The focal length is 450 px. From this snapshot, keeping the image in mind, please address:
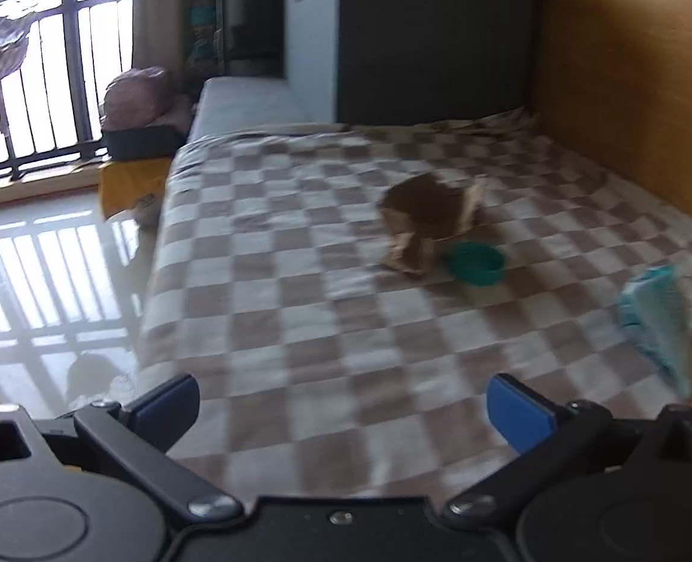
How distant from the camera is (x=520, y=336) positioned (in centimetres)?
31.5

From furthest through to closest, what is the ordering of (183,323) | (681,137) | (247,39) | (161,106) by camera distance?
1. (161,106)
2. (247,39)
3. (681,137)
4. (183,323)

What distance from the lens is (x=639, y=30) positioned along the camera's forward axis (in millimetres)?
438

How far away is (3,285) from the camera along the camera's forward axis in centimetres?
124.0

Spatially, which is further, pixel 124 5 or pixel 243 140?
pixel 124 5

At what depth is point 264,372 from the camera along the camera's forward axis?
278 millimetres

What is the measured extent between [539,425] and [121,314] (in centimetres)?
127.3

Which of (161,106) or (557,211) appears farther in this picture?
(161,106)

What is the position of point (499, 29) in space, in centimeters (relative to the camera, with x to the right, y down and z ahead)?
(25.3, -41.3, 62.0)

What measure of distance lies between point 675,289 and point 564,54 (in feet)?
1.699

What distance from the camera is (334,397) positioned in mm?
265

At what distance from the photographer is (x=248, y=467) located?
0.220 m

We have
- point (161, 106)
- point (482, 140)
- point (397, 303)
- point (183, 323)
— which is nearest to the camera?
point (183, 323)

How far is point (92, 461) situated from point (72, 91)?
2240 mm

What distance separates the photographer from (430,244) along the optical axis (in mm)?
366

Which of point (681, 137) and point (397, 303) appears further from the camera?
point (681, 137)

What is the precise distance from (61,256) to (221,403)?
1.514m

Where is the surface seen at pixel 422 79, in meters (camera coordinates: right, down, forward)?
(0.121, -0.317, 0.645)

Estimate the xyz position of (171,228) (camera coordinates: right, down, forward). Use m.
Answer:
(-0.178, -0.053, 0.429)

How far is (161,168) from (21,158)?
3.633ft

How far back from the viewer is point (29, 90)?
1.600m

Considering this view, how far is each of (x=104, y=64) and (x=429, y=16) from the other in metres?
1.743

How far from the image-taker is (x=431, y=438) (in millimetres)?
242
